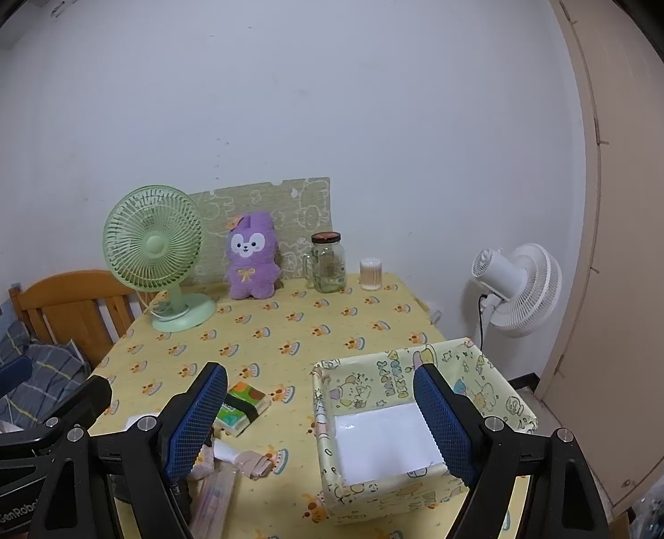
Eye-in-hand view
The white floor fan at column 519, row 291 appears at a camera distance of 65 cm.
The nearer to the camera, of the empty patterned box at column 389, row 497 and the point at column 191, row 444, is the point at column 191, row 444.
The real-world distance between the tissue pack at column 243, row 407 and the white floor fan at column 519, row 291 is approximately 73 cm.
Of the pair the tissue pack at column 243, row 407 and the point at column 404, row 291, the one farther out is the point at column 404, row 291.
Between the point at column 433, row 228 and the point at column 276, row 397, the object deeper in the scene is the point at column 433, row 228.
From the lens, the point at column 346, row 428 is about 29 cm away.
